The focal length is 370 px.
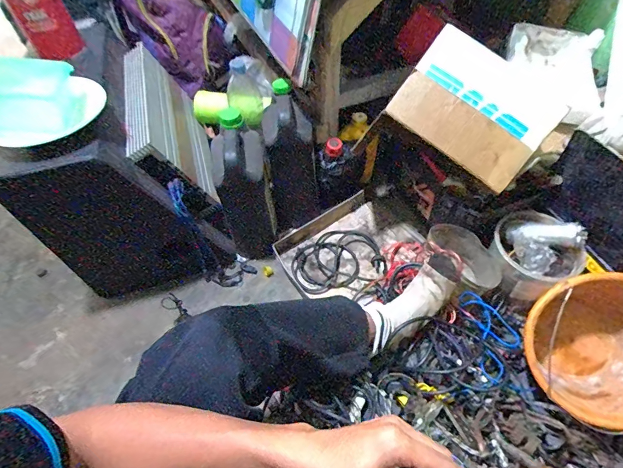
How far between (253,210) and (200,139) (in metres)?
0.238

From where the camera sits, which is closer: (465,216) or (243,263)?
(465,216)

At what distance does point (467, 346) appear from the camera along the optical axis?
0.723 m

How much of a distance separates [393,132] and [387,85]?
0.371ft

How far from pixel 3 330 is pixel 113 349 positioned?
0.990ft

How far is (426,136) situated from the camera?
26.65 inches

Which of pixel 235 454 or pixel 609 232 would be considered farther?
pixel 609 232

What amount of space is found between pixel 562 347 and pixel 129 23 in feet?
4.319

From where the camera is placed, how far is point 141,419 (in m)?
0.351

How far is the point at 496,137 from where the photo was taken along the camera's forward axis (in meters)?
0.649

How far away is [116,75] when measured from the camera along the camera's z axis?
883mm

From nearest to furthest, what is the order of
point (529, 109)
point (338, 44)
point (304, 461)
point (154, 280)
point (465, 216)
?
point (304, 461) < point (529, 109) < point (338, 44) < point (465, 216) < point (154, 280)

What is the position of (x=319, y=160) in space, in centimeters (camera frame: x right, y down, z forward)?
(1.9, -17.7, 88.2)

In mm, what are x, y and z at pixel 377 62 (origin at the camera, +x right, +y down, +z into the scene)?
(151, -393, 836)

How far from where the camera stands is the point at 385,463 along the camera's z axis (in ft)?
0.945

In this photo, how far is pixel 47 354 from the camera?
2.758 feet

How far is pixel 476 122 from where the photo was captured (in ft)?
2.135

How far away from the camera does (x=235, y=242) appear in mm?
904

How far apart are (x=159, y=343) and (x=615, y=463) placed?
77.6 cm

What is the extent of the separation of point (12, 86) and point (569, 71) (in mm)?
1145

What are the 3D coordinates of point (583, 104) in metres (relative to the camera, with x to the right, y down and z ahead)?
(0.587, -0.280, 0.787)

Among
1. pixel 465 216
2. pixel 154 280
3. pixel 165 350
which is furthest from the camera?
pixel 154 280

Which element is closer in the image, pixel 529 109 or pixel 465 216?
pixel 529 109
